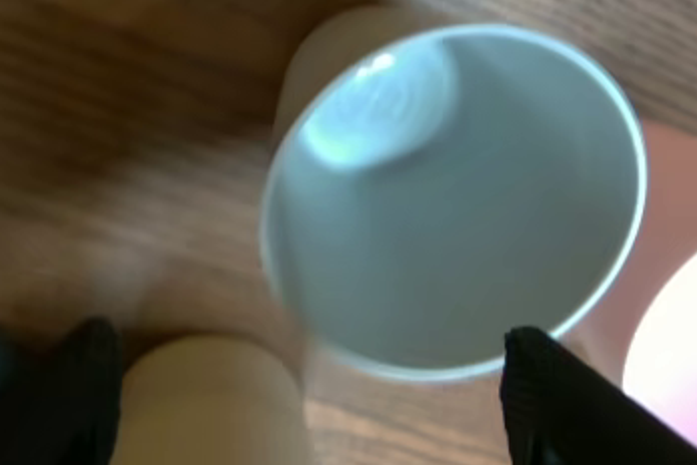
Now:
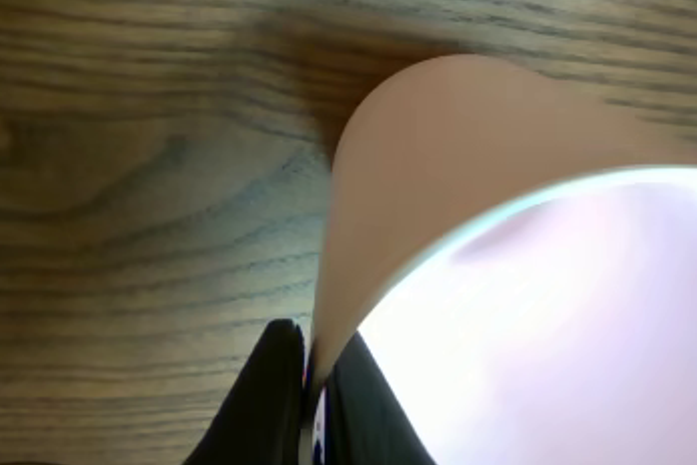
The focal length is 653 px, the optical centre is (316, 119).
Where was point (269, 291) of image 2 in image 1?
hidden
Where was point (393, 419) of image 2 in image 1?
on the gripper
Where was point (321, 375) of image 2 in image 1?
on the gripper
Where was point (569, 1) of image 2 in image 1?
out of view
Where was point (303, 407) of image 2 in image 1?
on the gripper
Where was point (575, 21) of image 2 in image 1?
out of view
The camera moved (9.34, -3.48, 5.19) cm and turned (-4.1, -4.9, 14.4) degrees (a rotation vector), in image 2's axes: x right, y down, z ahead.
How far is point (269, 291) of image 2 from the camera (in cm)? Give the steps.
Same point in image 1: hidden, so can't triangulate
Estimated depth ~ 17.3 cm
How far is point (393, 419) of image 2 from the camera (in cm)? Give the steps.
Same point in image 1: it moves with the camera, so can't triangulate
Estimated depth ~ 6.5 cm
